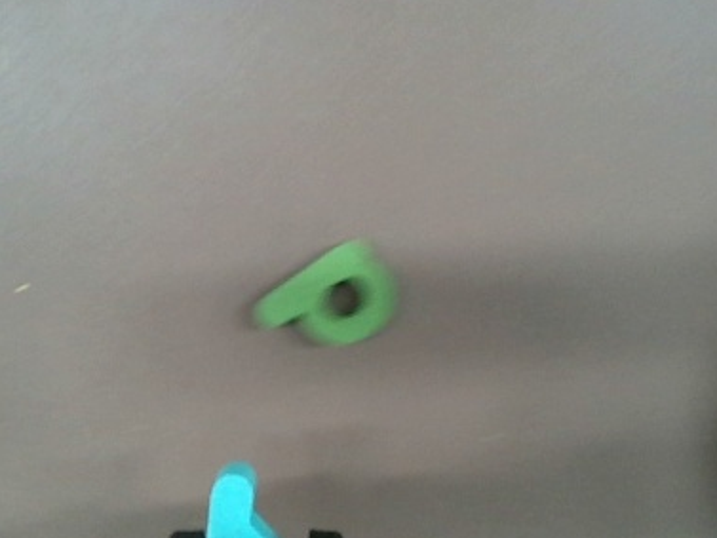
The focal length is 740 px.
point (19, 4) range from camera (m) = 0.182
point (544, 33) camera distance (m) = 0.200
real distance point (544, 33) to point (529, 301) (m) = 0.071
